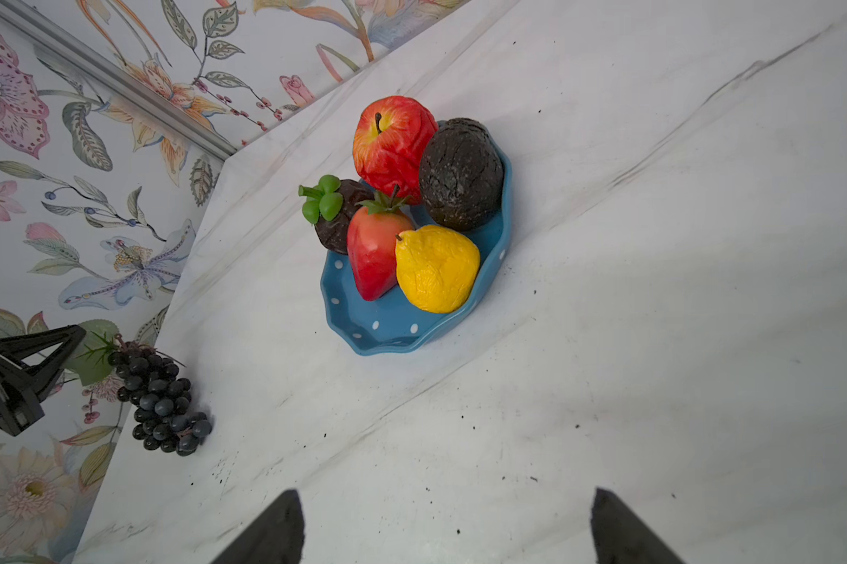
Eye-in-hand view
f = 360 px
For the red apple @ <394, 133> versus the lemon, the deeper object is the red apple.
Relative to the camera, the avocado @ <459, 170> sits at a depth of 227 mm.
Checking the blue dotted fruit bowl against the green leaf @ <87, 145>, the one with less depth is the blue dotted fruit bowl.
distance from the avocado @ <459, 170> to the blue dotted fruit bowl @ <383, 326> is roughly 132 mm
From the image, the width of the lemon is estimated at 53 mm.
